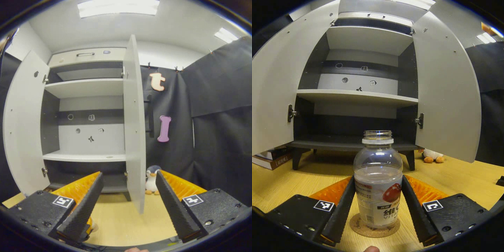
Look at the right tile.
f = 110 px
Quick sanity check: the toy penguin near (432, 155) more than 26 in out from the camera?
Nope.

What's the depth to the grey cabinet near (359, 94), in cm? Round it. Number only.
33

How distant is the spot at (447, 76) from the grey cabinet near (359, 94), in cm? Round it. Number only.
28

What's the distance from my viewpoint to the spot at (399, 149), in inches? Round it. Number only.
14

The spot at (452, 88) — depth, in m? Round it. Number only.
0.24

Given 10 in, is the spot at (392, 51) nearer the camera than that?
Nope.

